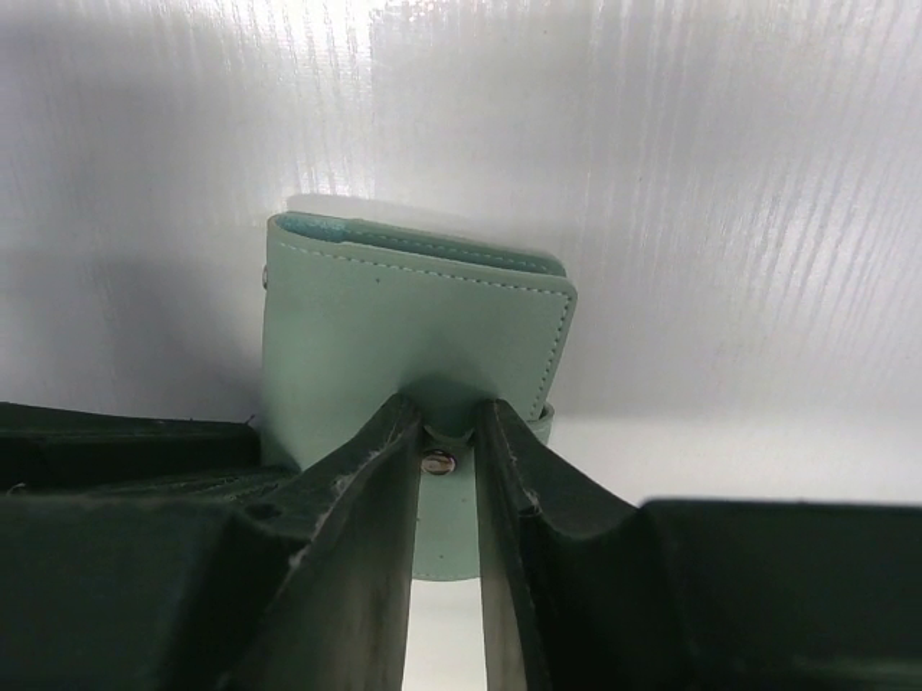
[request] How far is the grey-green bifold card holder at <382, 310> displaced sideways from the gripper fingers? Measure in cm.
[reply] left by 1.6
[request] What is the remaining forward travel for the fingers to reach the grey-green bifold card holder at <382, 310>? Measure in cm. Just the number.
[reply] 1.3
